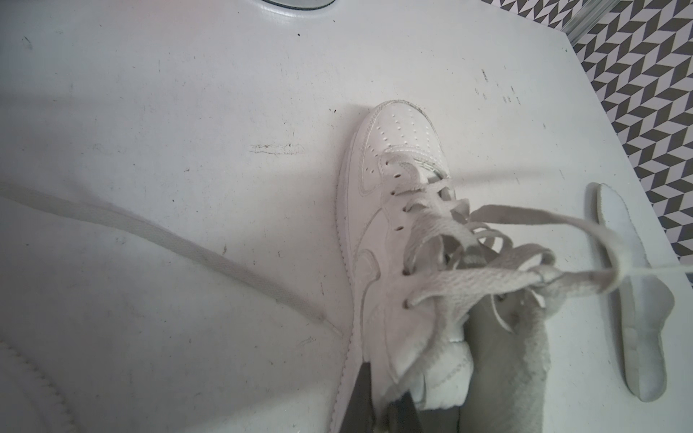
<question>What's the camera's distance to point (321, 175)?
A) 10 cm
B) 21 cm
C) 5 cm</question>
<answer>B)</answer>
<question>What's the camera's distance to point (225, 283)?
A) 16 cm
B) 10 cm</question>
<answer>A)</answer>
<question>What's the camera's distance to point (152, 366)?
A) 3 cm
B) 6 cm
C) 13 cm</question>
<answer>C)</answer>
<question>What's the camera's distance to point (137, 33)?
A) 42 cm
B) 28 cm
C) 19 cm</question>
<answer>C)</answer>
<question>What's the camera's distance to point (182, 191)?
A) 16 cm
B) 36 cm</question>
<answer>A)</answer>
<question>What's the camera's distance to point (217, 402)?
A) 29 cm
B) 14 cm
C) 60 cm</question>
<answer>B)</answer>
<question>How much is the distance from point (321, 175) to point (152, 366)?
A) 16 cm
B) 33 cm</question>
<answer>A)</answer>
